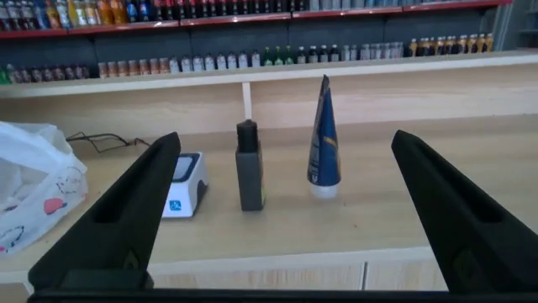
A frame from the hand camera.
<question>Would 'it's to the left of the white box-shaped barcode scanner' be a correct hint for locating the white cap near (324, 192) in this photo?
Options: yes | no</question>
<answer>no</answer>
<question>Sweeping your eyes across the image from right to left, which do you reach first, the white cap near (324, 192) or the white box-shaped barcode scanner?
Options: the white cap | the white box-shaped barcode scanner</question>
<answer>the white cap</answer>
